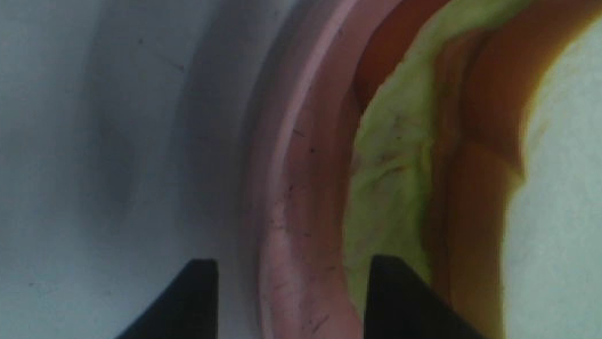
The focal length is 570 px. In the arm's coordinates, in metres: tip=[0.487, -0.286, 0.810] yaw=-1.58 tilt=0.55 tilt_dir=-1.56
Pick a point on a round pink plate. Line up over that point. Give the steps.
Round pink plate: pixel (293, 185)
Where the gripper would land: (196, 208)
Gap right in the image ~ 0.027 m
Gap up in the image ~ 0.005 m
Image right, in the arm's axes = (cos(yaw), sin(yaw)) = (cos(-1.58), sin(-1.58)) = (-0.009, -1.000)
Image up, in the arm's axes = (-sin(yaw), cos(yaw)) = (1.000, -0.009)
Move = gap right * image right + gap up * image up = 0.027 * (-0.009, -1.000) + 0.005 * (1.000, -0.009) = (0.005, -0.027) m
New position = tip + move = (0.487, -0.286) + (0.005, -0.027) = (0.492, -0.313) m
Distance to move = sqrt(0.005**2 + (-0.027)**2) = 0.027 m
Lined up already (within 0.02 m)? 0.027 >= 0.02, so no
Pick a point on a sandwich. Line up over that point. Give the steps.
Sandwich: pixel (568, 185)
Where the gripper would land: (196, 208)
Gap right in the image ~ 0.089 m
Gap up in the image ~ 0.008 m
Image right, in the arm's axes = (cos(yaw), sin(yaw)) = (cos(-1.58), sin(-1.58)) = (-0.009, -1.000)
Image up, in the arm's axes = (-sin(yaw), cos(yaw)) = (1.000, -0.009)
Move = gap right * image right + gap up * image up = 0.089 * (-0.009, -1.000) + 0.008 * (1.000, -0.009) = (0.007, -0.089) m
New position = tip + move = (0.487, -0.286) + (0.007, -0.089) = (0.494, -0.375) m
Distance to move = sqrt(0.007**2 + (-0.089)**2) = 0.089 m
Lined up already (within 0.02 m)? 0.089 >= 0.02, so no
